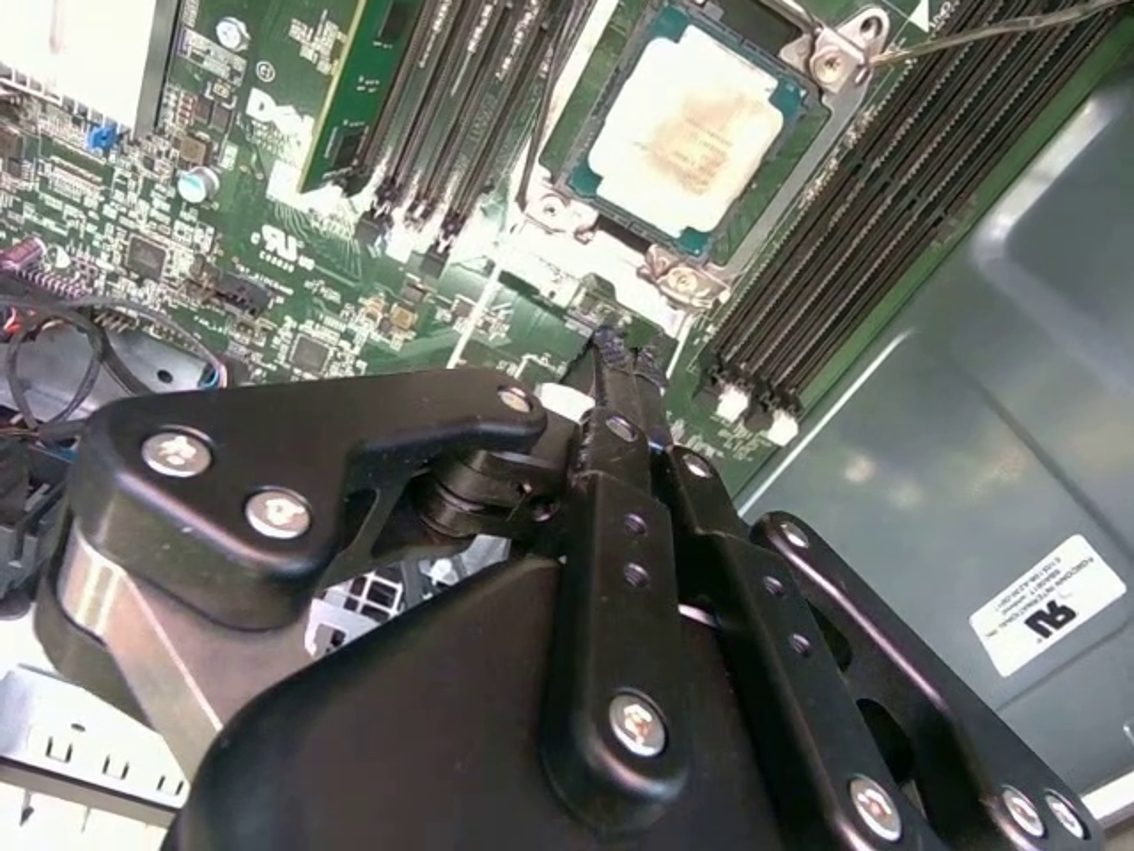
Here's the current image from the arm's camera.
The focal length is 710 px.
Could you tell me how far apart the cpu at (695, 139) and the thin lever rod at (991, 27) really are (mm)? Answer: 75mm
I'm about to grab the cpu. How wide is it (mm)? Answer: 43mm
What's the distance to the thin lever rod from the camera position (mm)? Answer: 171mm
